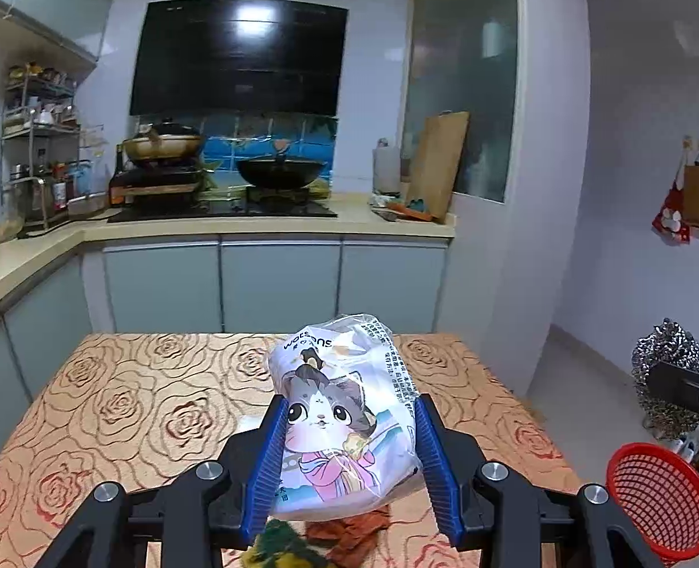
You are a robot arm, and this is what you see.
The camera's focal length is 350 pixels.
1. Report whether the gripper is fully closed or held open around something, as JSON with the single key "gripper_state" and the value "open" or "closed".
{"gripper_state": "open"}
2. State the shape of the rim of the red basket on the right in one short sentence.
The basket's rim is round.
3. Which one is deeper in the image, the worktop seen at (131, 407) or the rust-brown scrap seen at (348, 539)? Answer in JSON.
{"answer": "worktop"}
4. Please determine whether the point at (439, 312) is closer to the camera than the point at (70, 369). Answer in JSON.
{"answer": false}
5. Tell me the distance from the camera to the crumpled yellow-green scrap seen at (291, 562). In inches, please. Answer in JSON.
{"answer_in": 7.1}
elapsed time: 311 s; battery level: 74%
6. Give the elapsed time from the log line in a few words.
311 s
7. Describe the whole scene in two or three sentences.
A black gripper with blue ribbed pads is positioned around a plastic package printed with a cartoon cat, above a table with a rose-patterned cover. Behind it is a kitchen with pale blue-grey cabinets, a light counter, pans on a stove and a rack of bottles and jars. A red plastic basket stands on the right.
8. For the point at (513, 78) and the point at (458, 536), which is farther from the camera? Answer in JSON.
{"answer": "point at (513, 78)"}
